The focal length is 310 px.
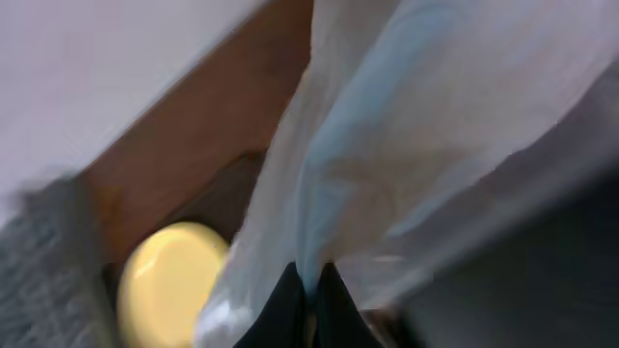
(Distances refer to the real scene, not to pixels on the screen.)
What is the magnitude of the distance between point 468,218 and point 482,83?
0.406ft

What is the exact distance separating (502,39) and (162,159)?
0.426 meters

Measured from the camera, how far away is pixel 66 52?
1.164ft

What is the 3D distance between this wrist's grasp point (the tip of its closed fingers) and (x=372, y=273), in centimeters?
23.6

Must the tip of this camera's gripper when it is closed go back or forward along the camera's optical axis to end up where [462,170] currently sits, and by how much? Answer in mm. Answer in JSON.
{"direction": "forward", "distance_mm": 167}

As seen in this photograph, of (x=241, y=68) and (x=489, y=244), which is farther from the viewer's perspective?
(x=241, y=68)

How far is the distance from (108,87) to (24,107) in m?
0.094

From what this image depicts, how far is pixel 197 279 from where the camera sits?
1.333 ft

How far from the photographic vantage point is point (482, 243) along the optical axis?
0.968ft

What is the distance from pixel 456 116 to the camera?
239 millimetres

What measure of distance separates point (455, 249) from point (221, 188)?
11.21 inches

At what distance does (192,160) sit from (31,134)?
0.697 ft

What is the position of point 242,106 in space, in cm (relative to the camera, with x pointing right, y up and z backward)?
(-8.5, 8.7, -41.7)

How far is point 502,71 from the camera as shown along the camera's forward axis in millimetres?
230

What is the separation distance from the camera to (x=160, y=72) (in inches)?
17.77

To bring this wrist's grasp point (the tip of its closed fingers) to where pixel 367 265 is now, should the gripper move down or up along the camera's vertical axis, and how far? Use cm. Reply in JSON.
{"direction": "down", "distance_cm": 5.7}

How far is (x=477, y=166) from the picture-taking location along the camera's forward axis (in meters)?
0.261

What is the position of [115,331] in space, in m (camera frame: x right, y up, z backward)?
(-0.267, -0.222, -0.435)

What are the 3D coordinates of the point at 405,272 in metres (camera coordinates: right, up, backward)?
(0.099, -0.099, -0.312)

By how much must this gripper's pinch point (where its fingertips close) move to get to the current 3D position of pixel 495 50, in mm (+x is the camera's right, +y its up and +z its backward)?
(137, 123, -130)

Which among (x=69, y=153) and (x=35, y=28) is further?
(x=69, y=153)

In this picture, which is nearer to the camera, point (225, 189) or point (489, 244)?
point (489, 244)

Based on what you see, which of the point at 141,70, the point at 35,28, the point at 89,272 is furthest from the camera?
the point at 89,272

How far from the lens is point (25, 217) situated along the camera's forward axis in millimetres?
446

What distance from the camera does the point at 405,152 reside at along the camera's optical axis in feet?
0.783

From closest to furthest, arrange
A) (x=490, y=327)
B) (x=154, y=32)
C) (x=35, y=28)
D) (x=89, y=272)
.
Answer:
(x=490, y=327)
(x=35, y=28)
(x=154, y=32)
(x=89, y=272)

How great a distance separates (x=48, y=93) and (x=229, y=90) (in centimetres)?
21.7
